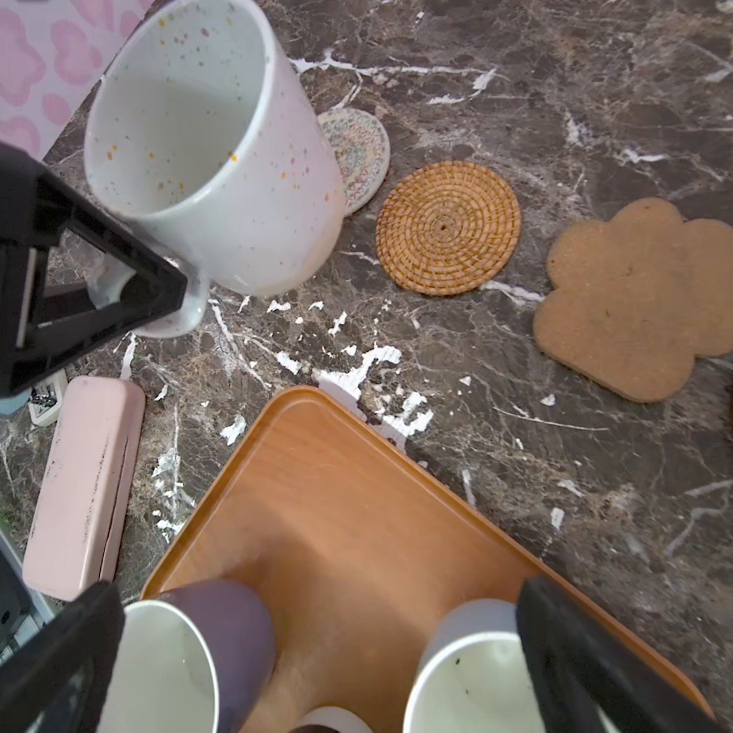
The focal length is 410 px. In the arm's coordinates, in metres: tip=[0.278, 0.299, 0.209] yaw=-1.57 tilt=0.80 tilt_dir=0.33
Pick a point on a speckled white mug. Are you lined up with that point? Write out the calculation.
Speckled white mug: pixel (217, 145)
Spot straight below the gripper: (405, 531)
Offset right in the image ≈ -0.073 m
Offset up in the image ≈ 0.191 m
Image right, in the arm's axes = (cos(yaw), sin(yaw)) = (cos(-1.57), sin(-1.57)) = (0.001, -1.000)
Image up, in the arm's axes = (-sin(yaw), cos(yaw)) = (1.000, 0.001)
Move = offset right × image right + offset up × image up = -0.073 × (0.001, -1.000) + 0.191 × (1.000, 0.001) = (0.191, 0.073) m
New position = tip + move = (0.278, 0.299) + (0.191, 0.073) = (0.469, 0.372) m
Distance to move = √(0.191² + 0.073²) = 0.204 m
Lined up (within 0.02 m)? 0.204 ≥ 0.02, so no
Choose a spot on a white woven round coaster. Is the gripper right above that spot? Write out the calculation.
White woven round coaster: pixel (359, 156)
Spot straight below the gripper: (405, 531)
Offset right in the image ≈ -0.021 m
Offset up in the image ≈ 0.282 m
Image right, in the arm's axes = (cos(yaw), sin(yaw)) = (cos(-1.57), sin(-1.57)) = (0.001, -1.000)
Image up, in the arm's axes = (-sin(yaw), cos(yaw)) = (1.000, 0.001)
Move = offset right × image right + offset up × image up = -0.021 × (0.001, -1.000) + 0.282 × (1.000, 0.001) = (0.282, 0.021) m
New position = tip + move = (0.278, 0.299) + (0.282, 0.021) = (0.560, 0.320) m
Distance to move = √(0.282² + 0.021²) = 0.283 m
Lined up (within 0.02 m)? 0.283 ≥ 0.02, so no
